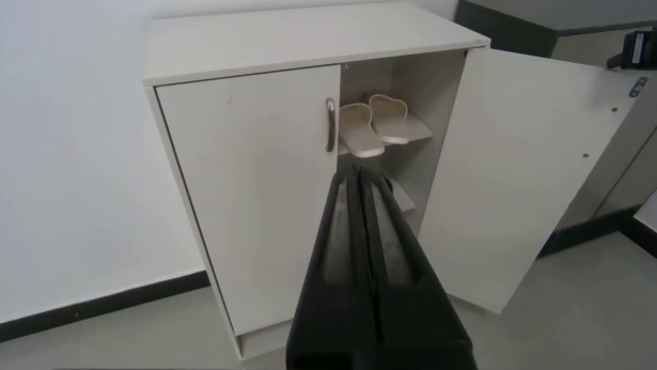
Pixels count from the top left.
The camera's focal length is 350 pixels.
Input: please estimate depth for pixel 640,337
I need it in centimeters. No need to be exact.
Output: 100
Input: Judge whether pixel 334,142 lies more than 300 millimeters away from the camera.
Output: Yes.
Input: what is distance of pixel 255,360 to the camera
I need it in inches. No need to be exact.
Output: 35
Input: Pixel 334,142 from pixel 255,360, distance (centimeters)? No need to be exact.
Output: 64
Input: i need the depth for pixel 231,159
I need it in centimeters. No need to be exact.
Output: 50
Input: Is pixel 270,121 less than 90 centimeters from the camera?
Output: Yes.
